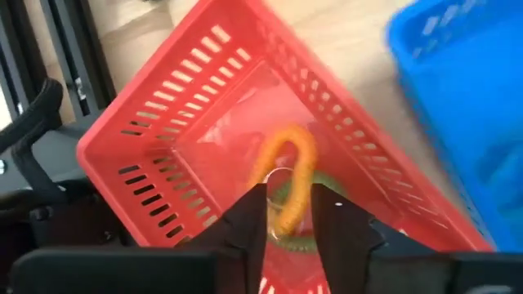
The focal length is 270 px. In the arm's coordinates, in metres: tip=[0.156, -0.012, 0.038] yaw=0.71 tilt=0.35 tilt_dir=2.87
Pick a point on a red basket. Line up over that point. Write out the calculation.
Red basket: at (164, 139)
Spot straight below the gripper: (295, 181)
Offset right in the image ≈ -0.083 m
Offset up in the image ≈ 0.022 m
Image right, in the arm's axes = (cos(yaw), sin(yaw)) = (cos(0.71), sin(0.71)) = (0.758, 0.652)
Image up, in the arm's axes = (-sin(yaw), cos(yaw)) = (-0.652, 0.758)
Move = offset right · image right + offset up · image up = -0.083 · (0.758, 0.652) + 0.022 · (-0.652, 0.758) = (-0.077, -0.037) m
Goal = tip + move = (0.156, -0.012) + (-0.077, -0.037) = (0.079, -0.049) m
Distance to move = √((-0.077)² + (-0.037)²) = 0.085 m
Lined up to begin with (within 0.02 m)? 0.085 ≥ 0.02, so no
